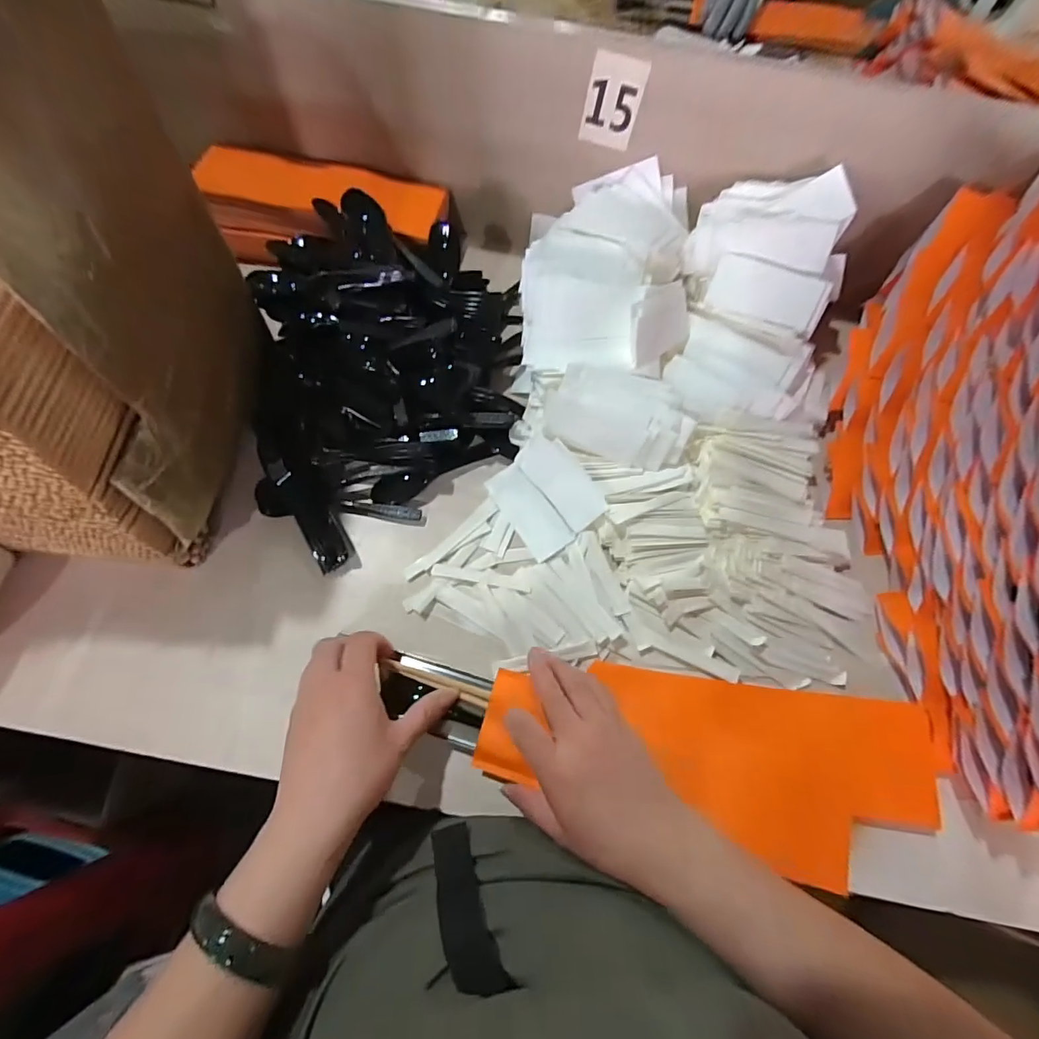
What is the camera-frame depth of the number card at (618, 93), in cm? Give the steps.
Edge pixels: (625, 55), (599, 146)
Actual size parallel to the image plane: about 8.9 cm
Size in pixels = sqrt((625 - 599)^2 + (146 - 55)^2) = 95 px
Focal length: about 470 px
Distance from the camera = focal length * actual size / size in pixels = 470 * 8.9 / 95 = 44.0 cm
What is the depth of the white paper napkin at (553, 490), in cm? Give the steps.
Edge pixels: (523, 446), (589, 529)
Actual size parallel to the image plane: about 10.2 cm
Size in pixels = sqrt((589 - 523)^2 + (529 - 446)^2) = 106 px
Distance from the camera = focal length * actual size / size in pixels = 470 * 10.2 / 106 = 45.2 cm
